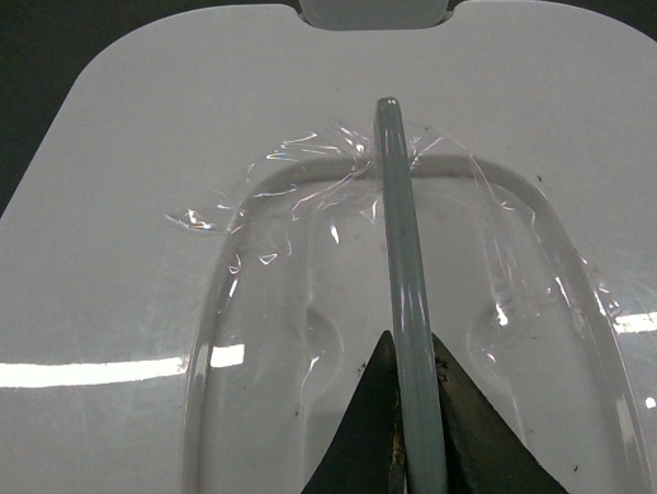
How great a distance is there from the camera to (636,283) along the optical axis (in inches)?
4.84

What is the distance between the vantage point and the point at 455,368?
79 mm

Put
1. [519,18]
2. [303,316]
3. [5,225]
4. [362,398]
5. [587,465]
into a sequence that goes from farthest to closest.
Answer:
[519,18], [5,225], [303,316], [587,465], [362,398]

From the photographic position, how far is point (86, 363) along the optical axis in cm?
12.0

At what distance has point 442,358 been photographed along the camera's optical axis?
0.264ft

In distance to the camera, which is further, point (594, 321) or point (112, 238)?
point (112, 238)

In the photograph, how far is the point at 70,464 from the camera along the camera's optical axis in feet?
0.35

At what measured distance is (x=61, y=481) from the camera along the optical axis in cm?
10.5

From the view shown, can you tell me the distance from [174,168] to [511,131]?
0.11 meters

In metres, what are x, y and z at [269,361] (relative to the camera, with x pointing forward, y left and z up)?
(0.121, 0.014, -0.027)

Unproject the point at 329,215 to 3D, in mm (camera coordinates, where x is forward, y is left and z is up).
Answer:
(146, 0, 9)

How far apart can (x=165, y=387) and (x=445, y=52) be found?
0.490ft

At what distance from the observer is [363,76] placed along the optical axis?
0.18 meters

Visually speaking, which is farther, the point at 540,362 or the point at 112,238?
the point at 112,238

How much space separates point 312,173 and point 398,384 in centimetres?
9.1

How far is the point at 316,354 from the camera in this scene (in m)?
0.12

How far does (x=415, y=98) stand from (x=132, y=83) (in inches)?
3.99

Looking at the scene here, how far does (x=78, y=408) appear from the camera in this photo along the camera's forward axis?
0.373 ft

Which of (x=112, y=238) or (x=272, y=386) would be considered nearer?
(x=272, y=386)

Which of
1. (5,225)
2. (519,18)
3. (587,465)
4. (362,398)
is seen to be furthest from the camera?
(519,18)

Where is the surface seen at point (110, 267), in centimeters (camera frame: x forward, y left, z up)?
(13.7, 5.6, -0.5)

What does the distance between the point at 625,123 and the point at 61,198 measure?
17.7 centimetres
